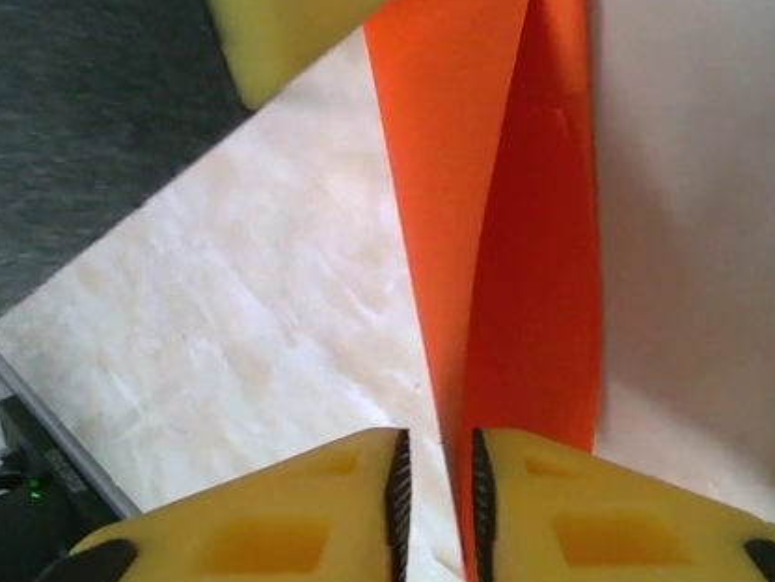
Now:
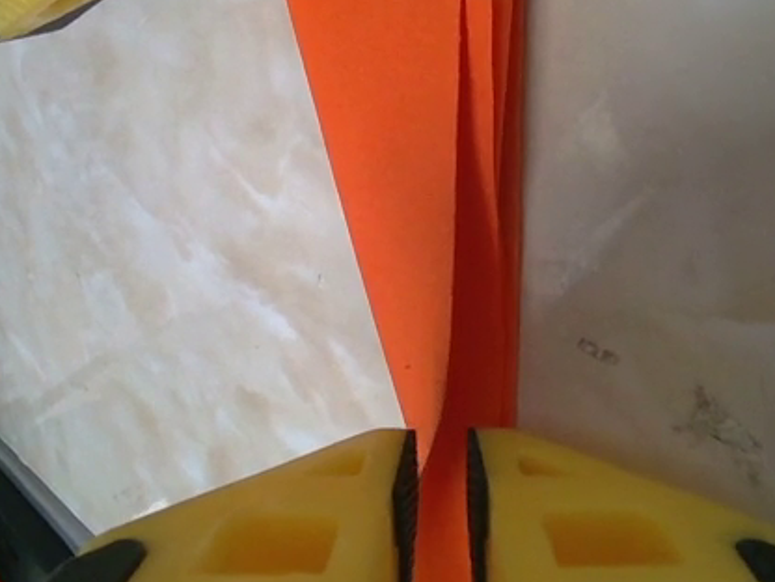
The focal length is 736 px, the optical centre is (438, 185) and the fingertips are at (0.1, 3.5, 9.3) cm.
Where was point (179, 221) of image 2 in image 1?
[287, 313]
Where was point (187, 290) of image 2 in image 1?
[291, 371]
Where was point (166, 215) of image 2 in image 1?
[275, 306]
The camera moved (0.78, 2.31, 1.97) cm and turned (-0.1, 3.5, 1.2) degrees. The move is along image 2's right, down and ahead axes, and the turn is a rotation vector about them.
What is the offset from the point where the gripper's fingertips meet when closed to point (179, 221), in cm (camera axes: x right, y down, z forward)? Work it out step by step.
Match in image 1: (287, 313)
Lens distortion: small
Corrected for the turn = (287, 313) rotated by (0.1, -3.5, -1.2) degrees = (242, 317)
Parallax in y = 317 - 221 = 96 px
Pixels from centre = 317 - 185 = 132 px
Depth = (focal length * move down - pixels from centre * move ahead) / parallax = (736 * 2.31 - 132 * 1.97) / 96 = (1700.16 - 260.04) / 96 = 1440.12 / 96 = 15.0 cm
Right of the camera = (x - centre x) * depth / focal length = (179 - 438) * 15.0 / 736 = -5.3 cm
Down from the camera = (y - centre y) * depth / focal length = (221 - 185) * 15.0 / 736 = 0.7 cm
From the fingertips = (right, down, depth) - fingertips = (-5.3, 0.7, 15.0) - (0.1, 3.5, 9.3) = (-5.4, -2.8, 5.7) cm
Would closing now pinch that exact spot? no
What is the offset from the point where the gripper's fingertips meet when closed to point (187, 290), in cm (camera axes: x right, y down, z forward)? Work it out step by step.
Match in image 1: (291, 371)
Lens distortion: small
Corrected for the turn = (291, 371) rotated by (0.1, -3.5, -1.2) degrees = (248, 376)
Parallax in y = 376 - 290 = 86 px
Pixels from centre = 376 - 185 = 191 px
Depth = (focal length * move down - pixels from centre * move ahead) / parallax = (736 * 2.31 - 191 * 1.97) / 86 = (1700.16 - 376.27) / 86 = 1323.89 / 86 = 15.4 cm
Right of the camera = (x - centre x) * depth / focal length = (187 - 438) * 15.4 / 736 = -5.3 cm
Down from the camera = (y - centre y) * depth / focal length = (290 - 185) * 15.4 / 736 = 2.2 cm
From the fingertips = (right, down, depth) - fingertips = (-5.3, 2.2, 15.4) - (0.1, 3.5, 9.3) = (-5.4, -1.3, 6.1) cm
Would closing now pinch that exact spot? no
